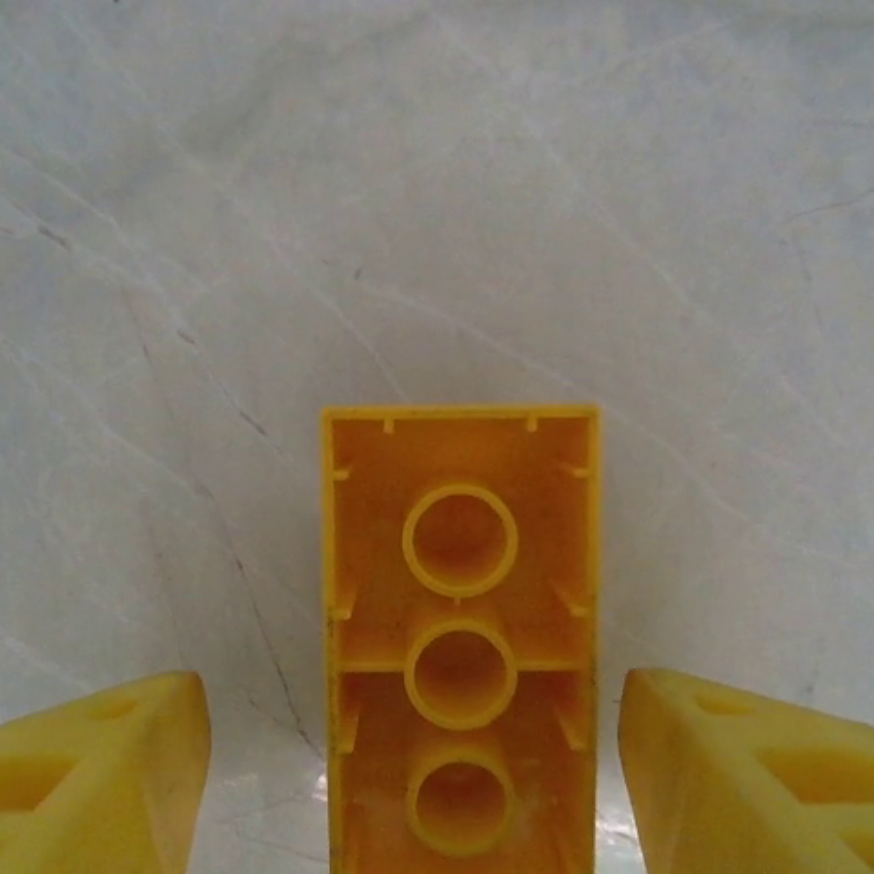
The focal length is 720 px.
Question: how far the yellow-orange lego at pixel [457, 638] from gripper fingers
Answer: 1 cm

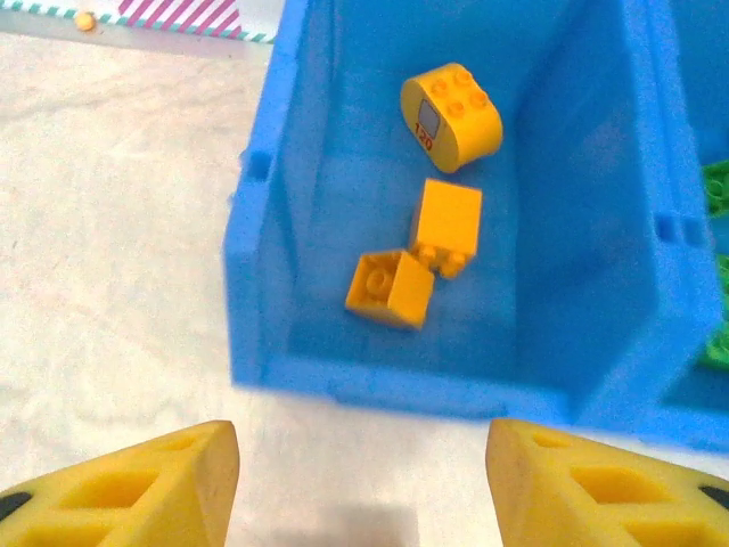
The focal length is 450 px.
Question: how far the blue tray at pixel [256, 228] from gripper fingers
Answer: 8 cm

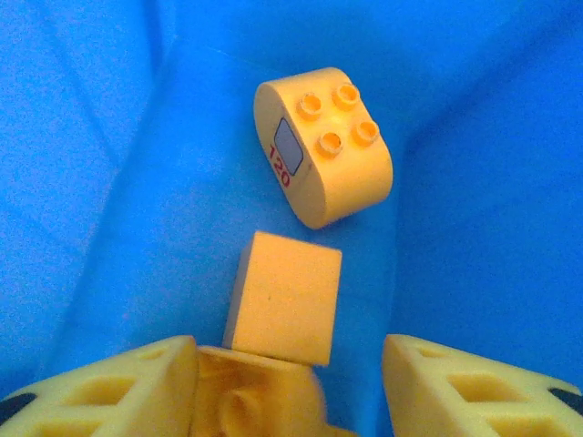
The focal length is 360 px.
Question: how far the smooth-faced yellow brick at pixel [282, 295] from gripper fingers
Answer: 3 cm

